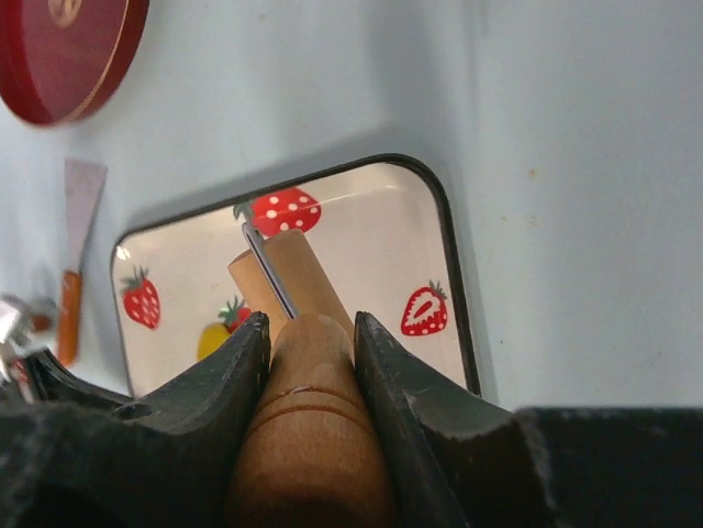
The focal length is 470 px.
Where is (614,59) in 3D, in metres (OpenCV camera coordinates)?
(0.140, -0.109, 0.263)

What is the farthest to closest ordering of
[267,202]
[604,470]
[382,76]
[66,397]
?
[66,397]
[267,202]
[382,76]
[604,470]

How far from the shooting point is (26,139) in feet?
1.811

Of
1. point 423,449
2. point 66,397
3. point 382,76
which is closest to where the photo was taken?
point 423,449

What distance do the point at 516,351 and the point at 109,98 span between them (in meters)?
0.448

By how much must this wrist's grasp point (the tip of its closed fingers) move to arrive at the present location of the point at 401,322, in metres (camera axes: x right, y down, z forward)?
(0.046, 0.023, 0.182)

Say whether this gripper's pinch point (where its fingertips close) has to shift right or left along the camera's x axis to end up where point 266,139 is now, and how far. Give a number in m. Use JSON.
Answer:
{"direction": "left", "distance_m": 0.057}

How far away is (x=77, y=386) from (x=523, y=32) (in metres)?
0.461

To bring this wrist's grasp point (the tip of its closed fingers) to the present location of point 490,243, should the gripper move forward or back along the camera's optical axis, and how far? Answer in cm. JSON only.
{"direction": "forward", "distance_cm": 15.0}

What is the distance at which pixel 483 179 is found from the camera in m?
0.299

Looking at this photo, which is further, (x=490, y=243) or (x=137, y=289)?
(x=137, y=289)

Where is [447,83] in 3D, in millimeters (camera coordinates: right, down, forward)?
(60, -115, 306)

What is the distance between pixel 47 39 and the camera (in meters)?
0.513

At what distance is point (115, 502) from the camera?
0.045m

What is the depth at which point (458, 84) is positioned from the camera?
30.2cm

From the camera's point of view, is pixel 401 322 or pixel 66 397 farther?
pixel 66 397

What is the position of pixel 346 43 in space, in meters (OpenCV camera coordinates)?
(-0.004, -0.157, 0.337)

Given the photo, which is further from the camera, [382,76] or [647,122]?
[382,76]

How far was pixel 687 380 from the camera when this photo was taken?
25.8 centimetres

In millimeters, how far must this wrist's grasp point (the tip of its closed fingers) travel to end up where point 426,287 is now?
182

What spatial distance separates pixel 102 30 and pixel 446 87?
1.230 ft

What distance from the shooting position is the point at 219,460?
0.076m

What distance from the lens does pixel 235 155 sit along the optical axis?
39.3 cm

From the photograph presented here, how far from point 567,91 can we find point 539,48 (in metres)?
0.030

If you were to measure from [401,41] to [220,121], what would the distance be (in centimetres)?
16.9

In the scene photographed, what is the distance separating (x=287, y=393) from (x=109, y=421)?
6.2 cm

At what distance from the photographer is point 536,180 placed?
11.23 inches
